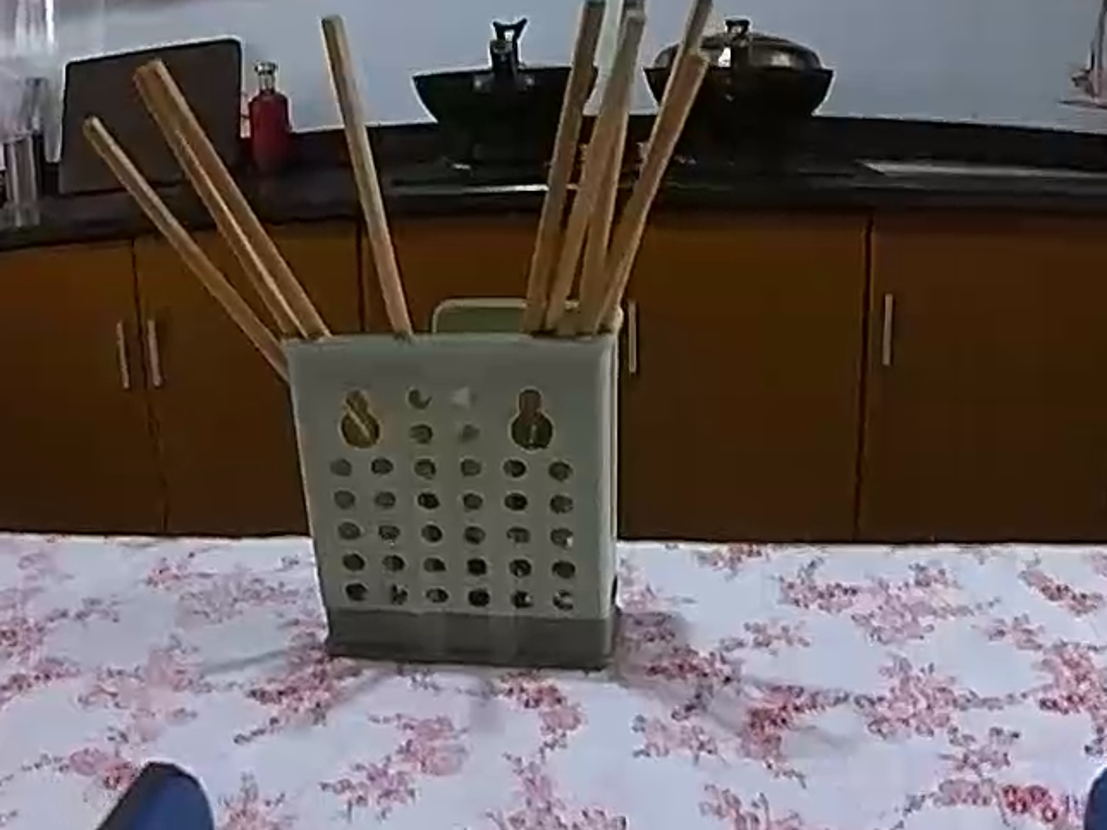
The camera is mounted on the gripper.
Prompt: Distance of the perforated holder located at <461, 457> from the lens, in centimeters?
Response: 41.0 centimeters

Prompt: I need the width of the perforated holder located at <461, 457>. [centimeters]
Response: 12.7 centimeters

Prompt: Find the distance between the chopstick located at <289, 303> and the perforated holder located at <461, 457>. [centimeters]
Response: 9.2 centimeters

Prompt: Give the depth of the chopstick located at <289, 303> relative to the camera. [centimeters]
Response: 39.1 centimeters

